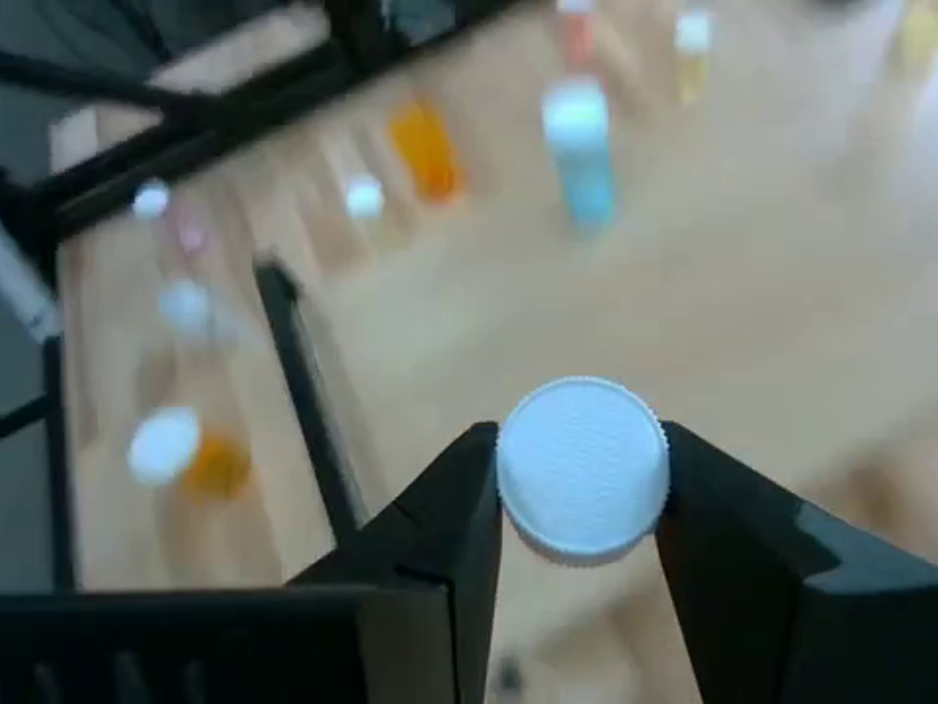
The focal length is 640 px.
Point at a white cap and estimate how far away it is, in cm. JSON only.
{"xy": [583, 442], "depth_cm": 9.4}
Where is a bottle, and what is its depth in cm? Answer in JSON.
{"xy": [575, 104], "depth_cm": 25.7}
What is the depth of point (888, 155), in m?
0.288
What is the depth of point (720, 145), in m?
0.310
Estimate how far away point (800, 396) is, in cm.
24.9
